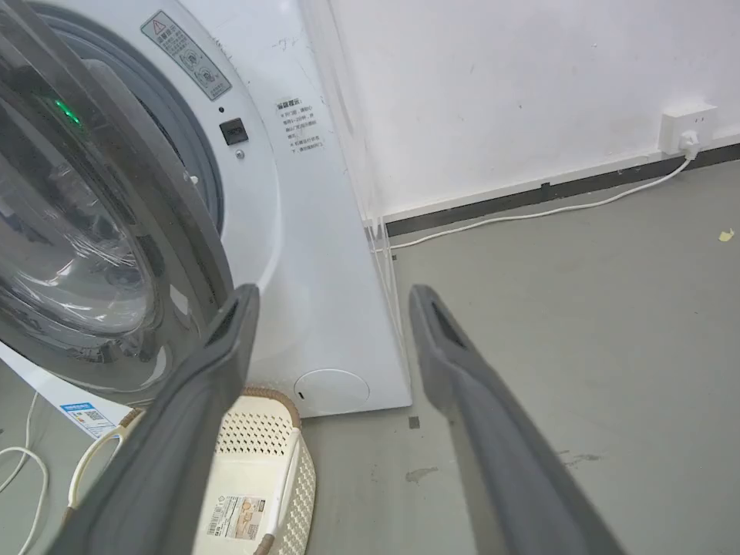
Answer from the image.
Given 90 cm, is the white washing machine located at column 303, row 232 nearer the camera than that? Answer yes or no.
Yes.

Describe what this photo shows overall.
A gripper with two grey fingers points toward a white front-loading machine with its round door open. A cream plastic basket sits on the grey floor below the door. To the right, a white cord runs along the base of a pale wall to a plug in a socket.

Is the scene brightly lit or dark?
Brightly lit

